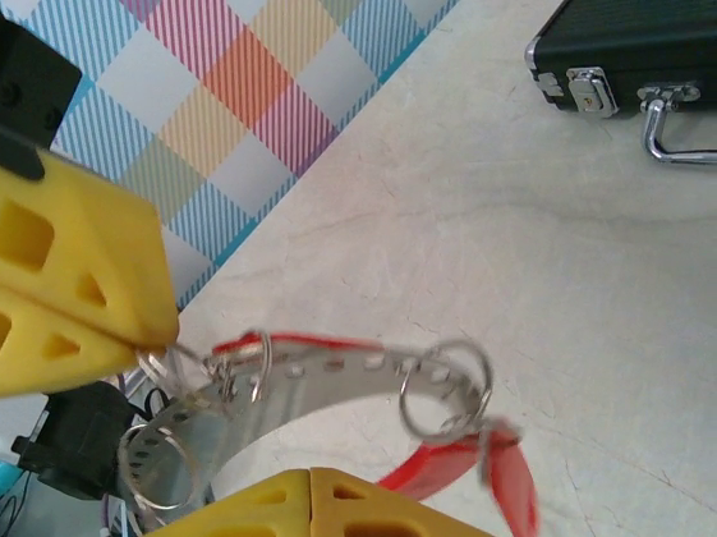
What is the remaining forward travel for the fingers to reach the black hard case located at <644, 41>? [mm] Reply in plain English.
Moving straight along its axis, the tool tip reaches the level of the black hard case located at <644, 41> after 268 mm.

Is the black hard case located at <644, 41> leftward or rightward of the gripper? Reply in plain English.
To line up with the black hard case located at <644, 41>, the gripper must shift right.

Would the jaws have to travel up or down in the wrist-cam image to be aimed directly at the black hard case located at <644, 41>? Reply in plain English.
In the gripper's camera frame, the direction toward the black hard case located at <644, 41> is up.

